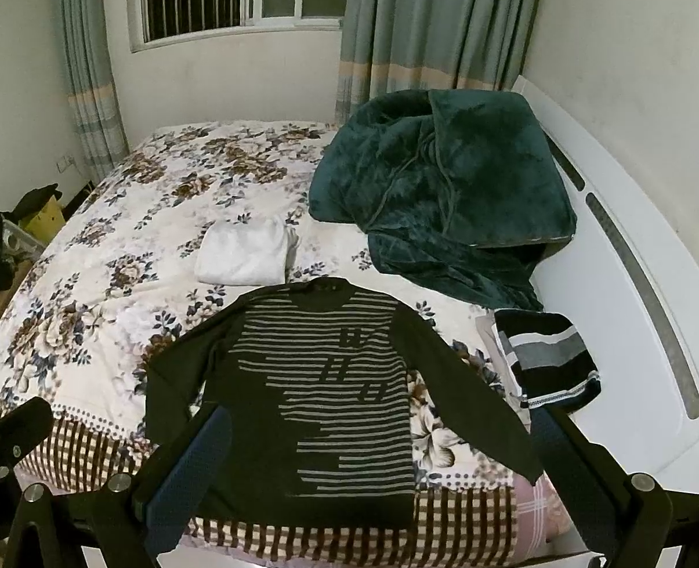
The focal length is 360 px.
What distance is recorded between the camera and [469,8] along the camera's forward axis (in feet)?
4.15

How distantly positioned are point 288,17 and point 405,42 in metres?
0.64

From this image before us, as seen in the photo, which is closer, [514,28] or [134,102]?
[514,28]

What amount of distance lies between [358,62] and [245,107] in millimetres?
680

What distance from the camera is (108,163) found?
1592 millimetres

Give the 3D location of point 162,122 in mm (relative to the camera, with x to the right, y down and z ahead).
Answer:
(-1183, -1001, 1833)

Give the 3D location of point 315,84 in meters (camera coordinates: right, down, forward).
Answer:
(-0.203, -1.051, 1.675)

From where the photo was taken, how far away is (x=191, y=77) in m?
1.65

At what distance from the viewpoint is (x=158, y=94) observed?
1695mm

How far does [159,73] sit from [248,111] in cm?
62.9

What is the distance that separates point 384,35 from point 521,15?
26.76 inches

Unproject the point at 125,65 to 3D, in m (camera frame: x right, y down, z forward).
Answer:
(-1.333, -1.269, 1.471)

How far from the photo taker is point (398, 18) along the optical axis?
4.643 feet

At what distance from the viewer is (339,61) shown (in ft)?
5.16

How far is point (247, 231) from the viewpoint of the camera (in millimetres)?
945

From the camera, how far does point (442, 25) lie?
4.510 feet

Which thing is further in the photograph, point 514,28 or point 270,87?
point 270,87

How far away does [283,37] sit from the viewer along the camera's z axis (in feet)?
4.91

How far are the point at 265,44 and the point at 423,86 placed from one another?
85.9 centimetres

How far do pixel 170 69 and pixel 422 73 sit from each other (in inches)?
55.38
